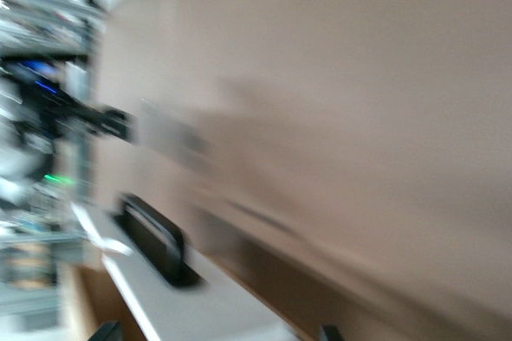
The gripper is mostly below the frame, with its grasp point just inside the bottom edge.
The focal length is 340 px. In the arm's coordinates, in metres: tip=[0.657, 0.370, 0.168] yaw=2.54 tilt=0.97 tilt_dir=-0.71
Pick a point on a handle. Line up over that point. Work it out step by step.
Handle: at (152, 238)
Where the gripper would land: (391, 284)
Offset right in the picture ≈ -0.154 m
Offset up in the picture ≈ 0.030 m
Picture right, in the arm's axes = (cos(yaw), sin(yaw)) = (cos(2.54), sin(2.54)) = (-0.824, 0.566)
Picture up, in the arm's axes = (-sin(yaw), cos(yaw)) = (-0.566, -0.824)
Move = offset right × picture right + offset up × picture up = -0.154 × (-0.824, 0.566) + 0.030 × (-0.566, -0.824) = (0.110, -0.112) m
New position = tip + move = (0.657, 0.370) + (0.110, -0.112) = (0.767, 0.258) m
Length of the move = √(0.110² + (-0.112)²) = 0.157 m
Lined up before the move (within 0.02 m)? 0.157 ≥ 0.02, so no
